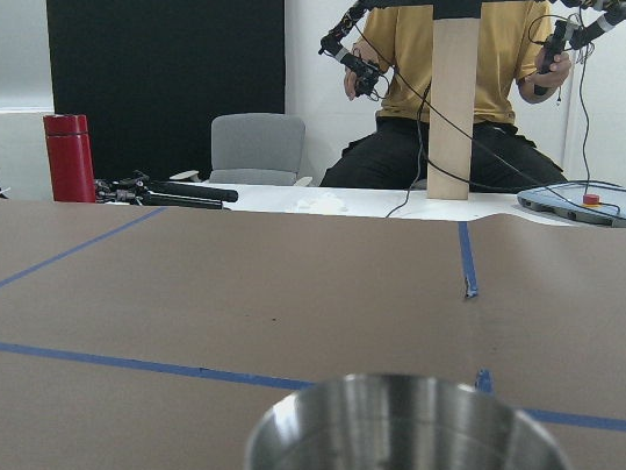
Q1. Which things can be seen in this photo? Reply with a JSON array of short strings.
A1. ["person in a yellow shirt", "office chair", "red cylindrical container", "brown tabletop", "blue tape", "black robot arms", "cables", "upright wooden board", "black panel", "blurry round object"]

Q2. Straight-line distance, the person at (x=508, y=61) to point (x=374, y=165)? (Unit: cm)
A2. around 51.2 cm

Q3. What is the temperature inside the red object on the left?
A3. Can't tell from the photo.

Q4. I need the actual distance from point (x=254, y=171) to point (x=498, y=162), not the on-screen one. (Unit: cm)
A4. around 120.8 cm

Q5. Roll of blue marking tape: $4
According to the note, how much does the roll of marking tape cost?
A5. The roll of marking tape costs $4.

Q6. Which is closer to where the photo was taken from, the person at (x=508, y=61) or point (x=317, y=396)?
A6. point (x=317, y=396)

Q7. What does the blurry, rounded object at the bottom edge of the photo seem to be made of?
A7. It seems to be made of shiny, silvery metal.

